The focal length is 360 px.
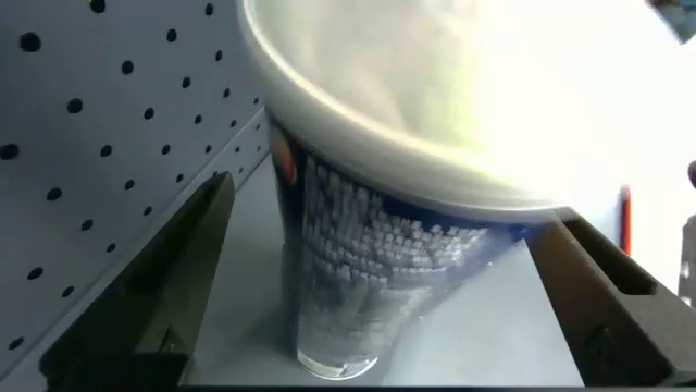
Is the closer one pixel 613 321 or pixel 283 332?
pixel 613 321

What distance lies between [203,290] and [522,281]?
230mm

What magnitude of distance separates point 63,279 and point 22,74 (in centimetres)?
9.9

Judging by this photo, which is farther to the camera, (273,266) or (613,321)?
(273,266)

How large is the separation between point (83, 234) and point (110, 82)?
7.4cm

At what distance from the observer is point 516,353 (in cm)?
23.0

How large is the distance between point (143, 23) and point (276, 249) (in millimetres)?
153

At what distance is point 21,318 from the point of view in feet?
0.521

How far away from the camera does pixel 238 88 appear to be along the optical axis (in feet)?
0.741

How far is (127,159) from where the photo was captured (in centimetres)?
17.5

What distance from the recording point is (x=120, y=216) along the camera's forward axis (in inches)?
7.35

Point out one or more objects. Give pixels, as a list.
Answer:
- can [370, 271]

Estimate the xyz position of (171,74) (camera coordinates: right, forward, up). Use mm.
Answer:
(-85, 174, 63)

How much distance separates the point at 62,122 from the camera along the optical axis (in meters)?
0.137

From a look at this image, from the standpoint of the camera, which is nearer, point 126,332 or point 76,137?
point 126,332

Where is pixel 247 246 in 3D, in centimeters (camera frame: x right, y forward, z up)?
(-6.8, 25.0, -3.0)

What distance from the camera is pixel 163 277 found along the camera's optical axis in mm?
84

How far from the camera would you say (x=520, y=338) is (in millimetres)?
235
